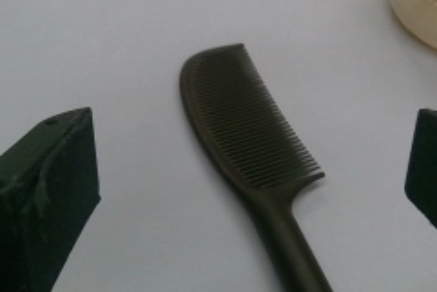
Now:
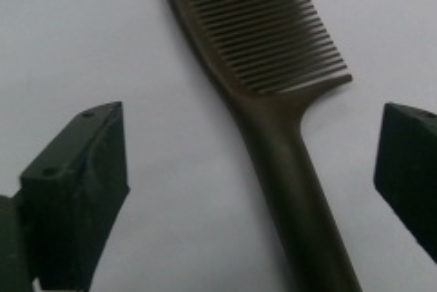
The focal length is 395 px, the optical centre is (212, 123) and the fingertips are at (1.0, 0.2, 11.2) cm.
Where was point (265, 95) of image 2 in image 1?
[265, 188]
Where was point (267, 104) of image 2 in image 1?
[266, 193]
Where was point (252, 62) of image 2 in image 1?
[255, 167]
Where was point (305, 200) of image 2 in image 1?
[302, 259]
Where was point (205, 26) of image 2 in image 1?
[219, 143]
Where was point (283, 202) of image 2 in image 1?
[285, 260]
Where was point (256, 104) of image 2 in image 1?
[258, 194]
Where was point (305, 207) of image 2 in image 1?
[302, 266]
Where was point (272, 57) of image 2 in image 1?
[268, 163]
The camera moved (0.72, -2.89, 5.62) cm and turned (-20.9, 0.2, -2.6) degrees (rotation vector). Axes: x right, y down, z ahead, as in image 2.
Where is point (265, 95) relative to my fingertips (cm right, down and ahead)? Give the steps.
Match in image 1: (265, 188)
Lens distortion: small
With the camera's turn undone = (265, 188) rotated by (20.9, -0.2, 2.6) degrees = (264, 45)
Disparity in y = 45 − 95 = -50 px
Pixels from centre = 45 − 123 = -78 px
Depth = (focal length × move down − pixels from centre × move ahead) / disparity = (395 × (-2.89) − (-78) × 5.62) / (-50) = (-1141.55 − (-438.36)) / (-50) = -703.19 / (-50) = 14.1 cm
Right of the camera = (x − centre x) × depth / focal length = (265 − 212) × 14.1 / 395 = 1.9 cm
Down from the camera = (y − centre y) × depth / focal length = (95 − 123) × 14.1 / 395 = -1.0 cm
Offset = (right, down, depth) − fingertips = (1.9, -1.0, 14.1) − (1.0, 0.2, 11.2) = (0.9, -1.2, 2.9) cm
Between the fingers? no
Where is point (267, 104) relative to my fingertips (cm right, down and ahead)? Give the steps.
Match in image 1: (266, 193)
Lens distortion: small
With the camera's turn undone = (266, 193) rotated by (20.9, -0.2, 2.6) degrees = (265, 50)
Disparity in y = 50 − 104 = -54 px
Pixels from centre = 50 − 123 = -73 px
Depth = (focal length × move down − pixels from centre × move ahead) / disparity = (395 × (-2.89) − (-73) × 5.62) / (-54) = (-1141.55 − (-410.26)) / (-54) = -731.29 / (-54) = 13.5 cm
Right of the camera = (x − centre x) × depth / focal length = (267 − 212) × 13.5 / 395 = 1.9 cm
Down from the camera = (y − centre y) × depth / focal length = (104 − 123) × 13.5 / 395 = -0.6 cm
Offset = (right, down, depth) − fingertips = (1.9, -0.6, 13.5) − (1.0, 0.2, 11.2) = (0.9, -0.8, 2.3) cm
Between the fingers? no
